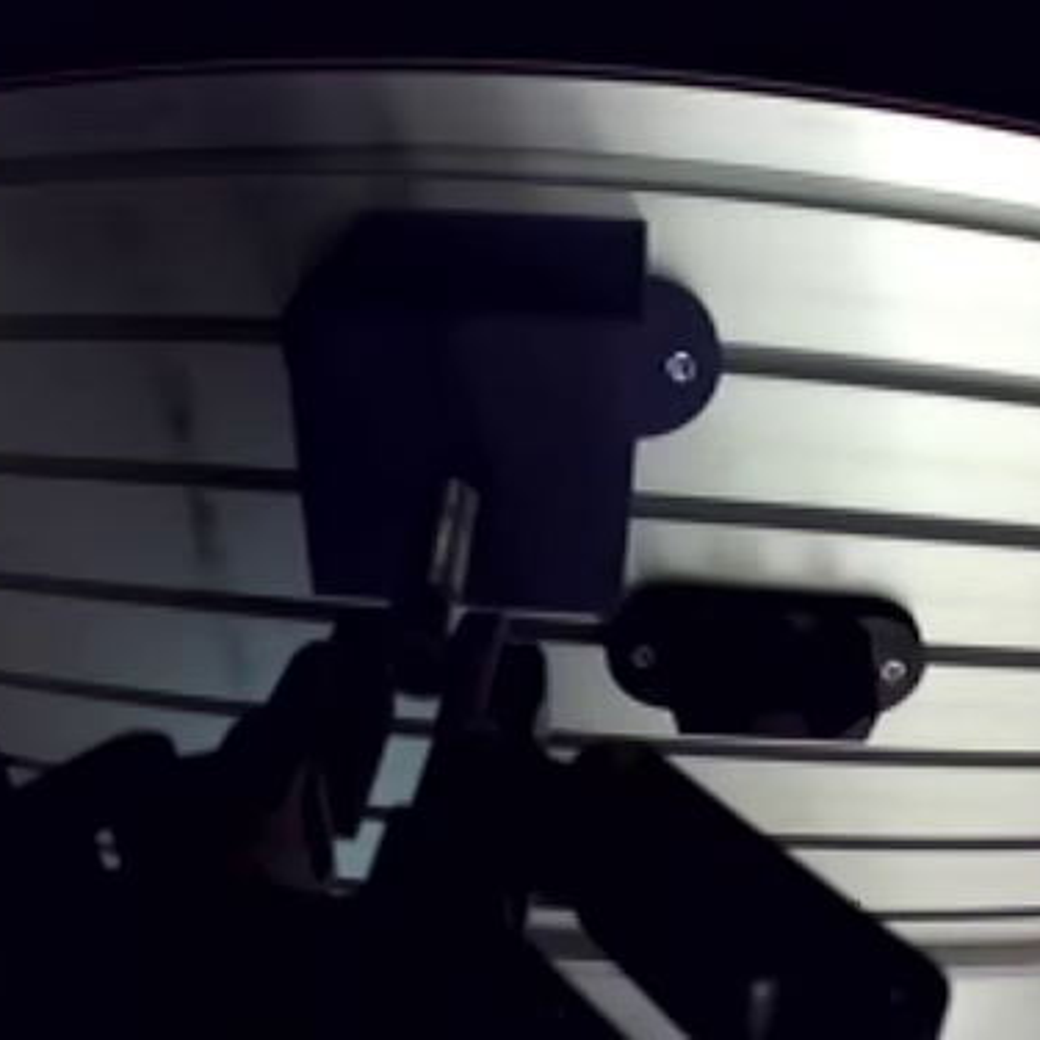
The physical width of the low black oval holder at (762, 662) comes out to 0.047 metres.
End to end, the low black oval holder at (762, 662) spans about 0.105 metres.
